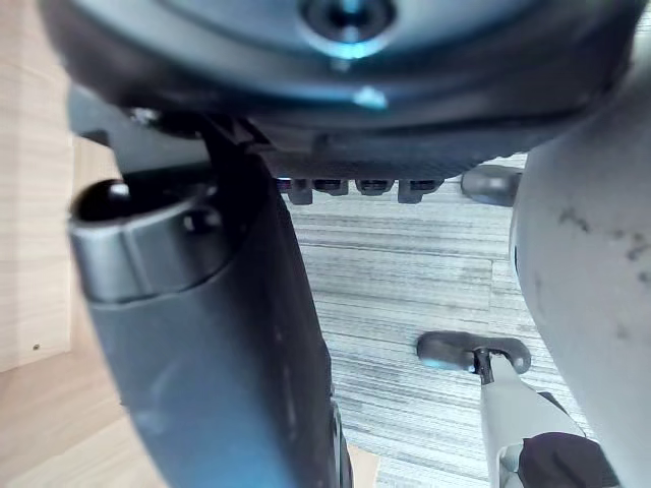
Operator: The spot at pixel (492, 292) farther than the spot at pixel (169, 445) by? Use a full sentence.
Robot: Along the optical axis, the spot at pixel (492, 292) is offset behind the spot at pixel (169, 445) by 513 mm.
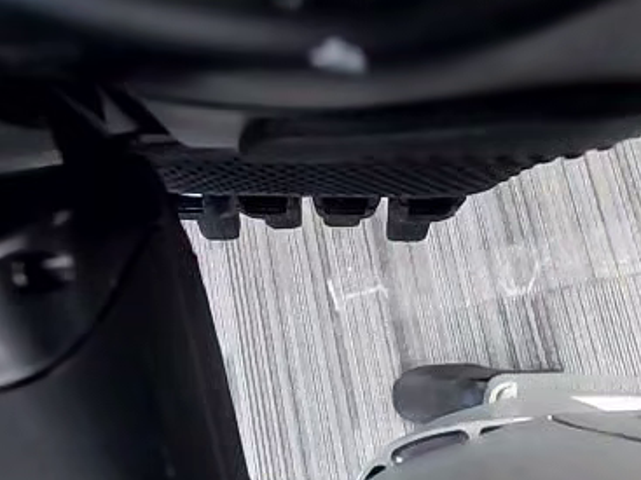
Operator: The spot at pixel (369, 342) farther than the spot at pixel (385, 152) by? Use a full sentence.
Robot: Along the optical axis, the spot at pixel (369, 342) is offset behind the spot at pixel (385, 152) by 579 mm.
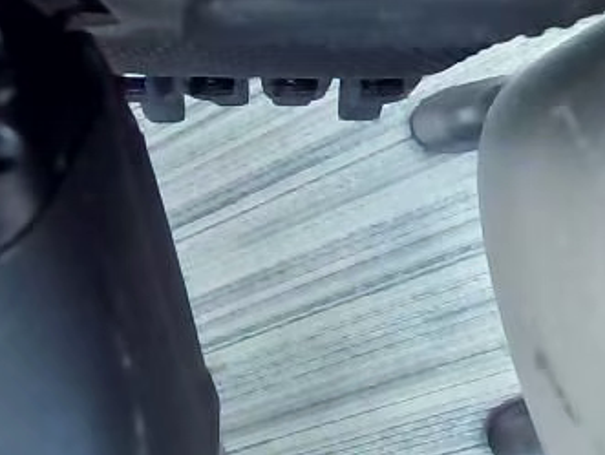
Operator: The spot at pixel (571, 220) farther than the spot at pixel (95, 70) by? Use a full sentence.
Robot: Along the optical axis, the spot at pixel (571, 220) is offset behind the spot at pixel (95, 70) by 48 mm.
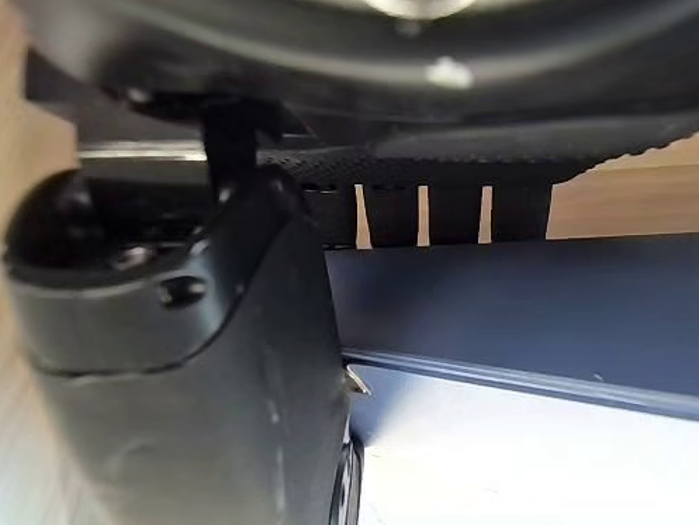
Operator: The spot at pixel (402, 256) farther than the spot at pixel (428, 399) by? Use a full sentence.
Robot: Along the optical axis, the spot at pixel (402, 256) is offset behind the spot at pixel (428, 399) by 27 mm.
